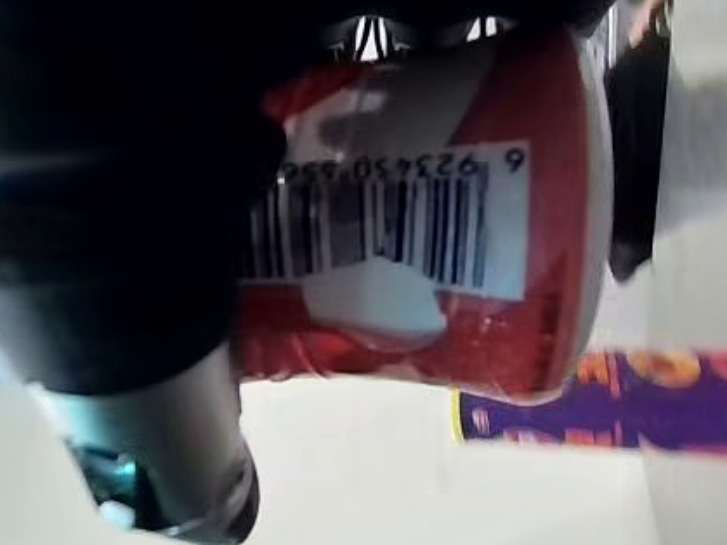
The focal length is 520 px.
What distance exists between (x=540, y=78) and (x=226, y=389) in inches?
2.53

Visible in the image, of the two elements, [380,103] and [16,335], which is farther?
[380,103]

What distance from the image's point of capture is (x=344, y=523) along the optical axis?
0.69 meters

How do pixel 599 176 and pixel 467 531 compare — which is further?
pixel 467 531

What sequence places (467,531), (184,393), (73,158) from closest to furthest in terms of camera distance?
(73,158) → (184,393) → (467,531)

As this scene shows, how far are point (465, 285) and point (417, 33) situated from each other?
4.2cm

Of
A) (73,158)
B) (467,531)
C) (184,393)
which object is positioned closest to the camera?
(73,158)

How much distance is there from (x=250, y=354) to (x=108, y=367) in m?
0.03

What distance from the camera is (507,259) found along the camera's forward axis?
0.256ft

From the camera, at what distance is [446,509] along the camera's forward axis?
0.67 meters

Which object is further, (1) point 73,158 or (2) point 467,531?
(2) point 467,531

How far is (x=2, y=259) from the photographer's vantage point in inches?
2.11

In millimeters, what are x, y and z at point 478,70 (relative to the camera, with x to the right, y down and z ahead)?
(17, -30, 78)

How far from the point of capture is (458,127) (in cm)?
7.7

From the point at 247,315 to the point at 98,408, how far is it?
0.03 meters

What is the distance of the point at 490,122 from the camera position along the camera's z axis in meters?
0.08

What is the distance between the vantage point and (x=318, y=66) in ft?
0.29

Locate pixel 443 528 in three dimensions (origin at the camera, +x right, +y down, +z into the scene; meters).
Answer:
(0.096, 0.313, 0.655)

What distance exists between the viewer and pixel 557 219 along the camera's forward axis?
0.08m

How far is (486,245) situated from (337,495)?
2.343 ft

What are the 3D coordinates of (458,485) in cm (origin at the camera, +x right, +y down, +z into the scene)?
(12.1, 27.3, 68.8)

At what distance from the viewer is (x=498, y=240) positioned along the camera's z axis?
7.8 centimetres

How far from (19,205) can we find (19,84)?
0.043ft
